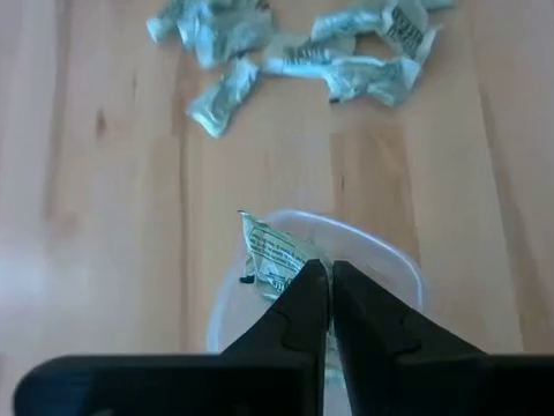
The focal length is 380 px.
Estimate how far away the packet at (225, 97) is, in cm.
24.9
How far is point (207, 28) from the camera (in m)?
0.25
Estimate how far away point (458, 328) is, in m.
0.19
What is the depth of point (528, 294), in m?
0.18
